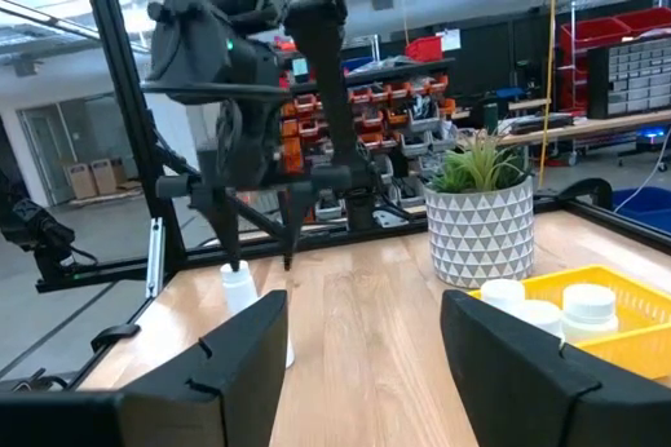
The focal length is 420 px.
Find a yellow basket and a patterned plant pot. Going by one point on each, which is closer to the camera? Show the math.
Yellow basket: pixel (647, 348), depth ≈ 31.0 cm
Patterned plant pot: pixel (480, 224), depth ≈ 49.8 cm
Compare the depths: 31.0 < 49.8
Closer to the camera: yellow basket
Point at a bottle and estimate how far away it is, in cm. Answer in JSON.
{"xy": [238, 283], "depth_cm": 54.2}
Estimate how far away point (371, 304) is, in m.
0.54
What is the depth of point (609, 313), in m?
0.32
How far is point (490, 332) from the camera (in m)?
0.08
